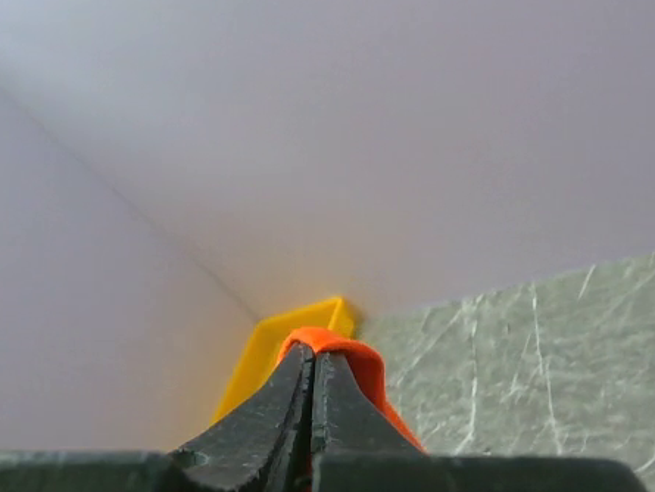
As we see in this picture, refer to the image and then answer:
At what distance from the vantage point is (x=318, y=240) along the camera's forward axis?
99.5cm

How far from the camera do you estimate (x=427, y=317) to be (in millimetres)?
979

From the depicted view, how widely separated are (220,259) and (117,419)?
34.6 centimetres

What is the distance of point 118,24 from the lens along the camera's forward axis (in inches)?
32.10

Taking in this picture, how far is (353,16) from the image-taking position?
69.4 cm

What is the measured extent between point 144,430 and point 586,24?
885 mm

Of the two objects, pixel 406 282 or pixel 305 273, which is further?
pixel 305 273

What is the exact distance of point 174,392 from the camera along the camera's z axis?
1044 millimetres

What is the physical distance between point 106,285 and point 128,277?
0.150 feet

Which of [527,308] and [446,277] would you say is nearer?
[527,308]

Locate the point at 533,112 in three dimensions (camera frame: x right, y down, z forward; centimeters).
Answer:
(24.8, -16.0, 70.0)

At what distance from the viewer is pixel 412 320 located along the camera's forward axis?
1000 millimetres

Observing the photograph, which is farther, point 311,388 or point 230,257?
point 230,257

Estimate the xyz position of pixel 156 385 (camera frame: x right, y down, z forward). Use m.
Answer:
(-0.305, 0.249, 1.024)

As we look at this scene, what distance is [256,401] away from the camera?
9.9cm

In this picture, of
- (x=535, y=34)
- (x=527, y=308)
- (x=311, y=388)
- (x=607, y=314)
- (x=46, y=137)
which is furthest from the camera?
(x=46, y=137)

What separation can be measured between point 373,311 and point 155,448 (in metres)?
0.456

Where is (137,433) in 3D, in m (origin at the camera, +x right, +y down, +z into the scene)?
(-0.323, 0.320, 0.971)

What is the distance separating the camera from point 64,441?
2.899 feet

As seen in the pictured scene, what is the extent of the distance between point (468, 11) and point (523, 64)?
0.087 m

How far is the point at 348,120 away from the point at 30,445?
2.181ft

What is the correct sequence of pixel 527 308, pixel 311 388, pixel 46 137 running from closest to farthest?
1. pixel 311 388
2. pixel 527 308
3. pixel 46 137

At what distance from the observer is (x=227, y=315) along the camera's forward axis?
1185 millimetres
